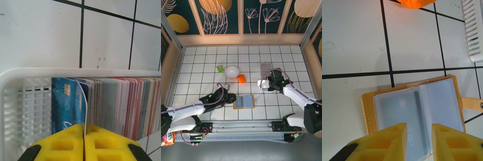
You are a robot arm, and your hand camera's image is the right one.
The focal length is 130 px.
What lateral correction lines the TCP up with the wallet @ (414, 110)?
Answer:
0.2 inches left.
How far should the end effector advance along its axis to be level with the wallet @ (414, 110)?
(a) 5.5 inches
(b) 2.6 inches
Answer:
b
